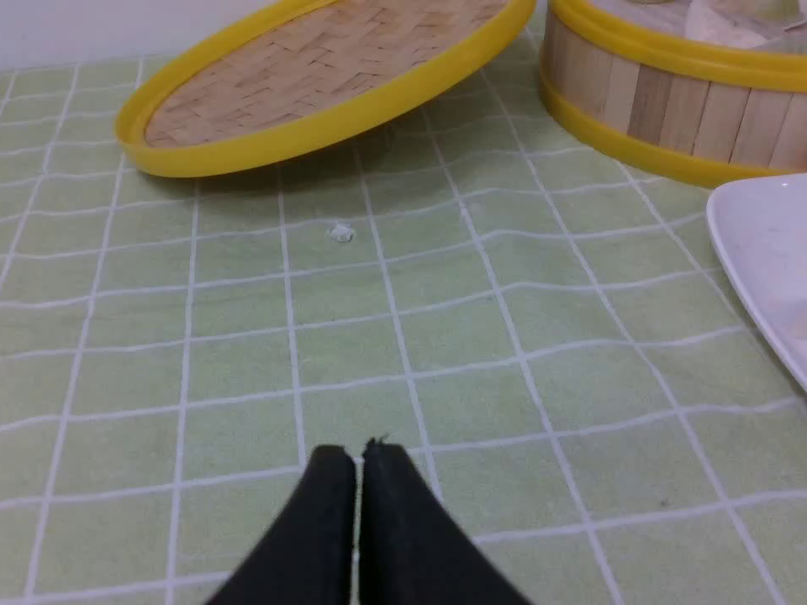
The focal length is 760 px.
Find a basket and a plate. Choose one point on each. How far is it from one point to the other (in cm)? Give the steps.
Basket: pixel (692, 118), depth: about 38.2 cm
Plate: pixel (766, 244), depth: about 34.5 cm
Gap in the image plane: about 6.9 cm
Depth gap = 38.2 - 34.5 = 3.7 cm
Distance = sqrt(gap in the image plane^2 + depth gap^2) = sqrt(6.9^2 + 3.7^2) = 7.8 cm
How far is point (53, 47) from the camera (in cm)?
57.2
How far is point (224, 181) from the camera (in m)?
0.433
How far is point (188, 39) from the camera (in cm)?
57.5
